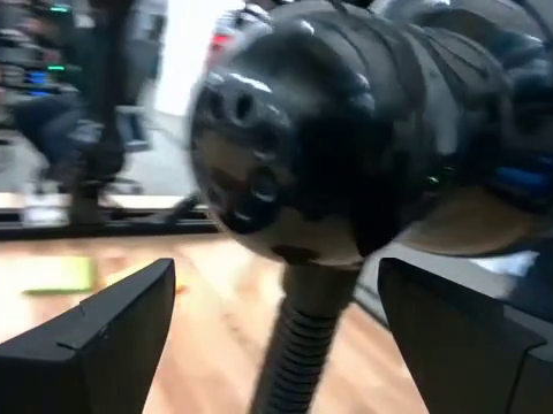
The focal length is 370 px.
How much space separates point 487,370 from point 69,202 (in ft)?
1.984

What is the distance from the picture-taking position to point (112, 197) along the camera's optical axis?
59.4 centimetres

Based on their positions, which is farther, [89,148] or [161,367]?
[89,148]

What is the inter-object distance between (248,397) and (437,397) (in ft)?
1.128

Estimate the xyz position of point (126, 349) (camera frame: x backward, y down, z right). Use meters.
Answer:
(-0.071, 0.028, -0.030)

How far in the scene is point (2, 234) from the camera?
507 mm

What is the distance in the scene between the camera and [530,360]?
0.060 metres

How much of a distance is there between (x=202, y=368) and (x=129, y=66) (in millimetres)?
408

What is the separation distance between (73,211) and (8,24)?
7.347 ft

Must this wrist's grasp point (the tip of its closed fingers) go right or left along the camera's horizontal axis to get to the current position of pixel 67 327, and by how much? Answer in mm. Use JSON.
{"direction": "left", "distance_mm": 38}

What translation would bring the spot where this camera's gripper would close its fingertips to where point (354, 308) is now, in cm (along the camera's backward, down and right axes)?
(-49.7, 14.3, 12.2)

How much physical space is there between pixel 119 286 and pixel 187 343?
383 mm

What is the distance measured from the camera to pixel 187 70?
4582mm

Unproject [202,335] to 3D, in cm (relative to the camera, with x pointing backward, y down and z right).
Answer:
(-45.0, 15.7, -9.2)

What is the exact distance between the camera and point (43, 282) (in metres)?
0.449

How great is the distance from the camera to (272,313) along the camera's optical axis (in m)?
0.532

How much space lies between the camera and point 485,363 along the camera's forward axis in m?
0.069

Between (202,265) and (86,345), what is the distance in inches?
21.94

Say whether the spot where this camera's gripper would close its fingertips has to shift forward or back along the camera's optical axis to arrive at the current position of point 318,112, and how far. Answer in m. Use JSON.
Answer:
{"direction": "back", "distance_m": 0.032}

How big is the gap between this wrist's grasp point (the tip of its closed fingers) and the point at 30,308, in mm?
425

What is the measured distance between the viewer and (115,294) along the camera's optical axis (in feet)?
0.251

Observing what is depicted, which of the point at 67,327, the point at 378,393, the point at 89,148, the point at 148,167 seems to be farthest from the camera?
the point at 148,167

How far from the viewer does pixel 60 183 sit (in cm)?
54.3

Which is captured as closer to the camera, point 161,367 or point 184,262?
point 161,367

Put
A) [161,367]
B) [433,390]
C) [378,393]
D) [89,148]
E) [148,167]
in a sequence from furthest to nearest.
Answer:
[148,167], [89,148], [378,393], [161,367], [433,390]

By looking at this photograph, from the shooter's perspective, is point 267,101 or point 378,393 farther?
point 378,393

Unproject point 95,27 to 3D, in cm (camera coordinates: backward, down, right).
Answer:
(-46.6, -23.4, -23.6)
